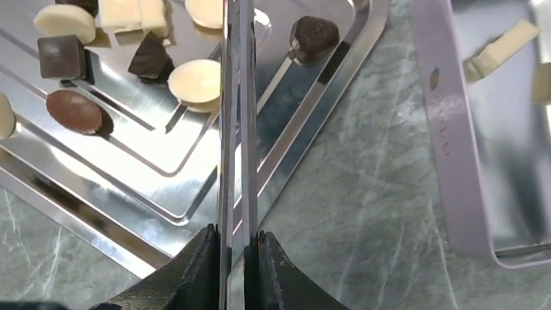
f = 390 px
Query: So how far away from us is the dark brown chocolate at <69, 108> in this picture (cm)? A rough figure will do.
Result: Estimated at 26 cm.
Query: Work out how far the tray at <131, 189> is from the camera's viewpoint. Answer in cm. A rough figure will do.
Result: Roughly 27 cm from the viewpoint.
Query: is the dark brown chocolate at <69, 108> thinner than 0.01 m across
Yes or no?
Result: No.
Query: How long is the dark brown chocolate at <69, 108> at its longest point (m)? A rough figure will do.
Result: 0.04 m or so.
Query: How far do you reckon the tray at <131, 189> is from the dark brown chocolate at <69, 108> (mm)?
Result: My estimate is 66 mm.
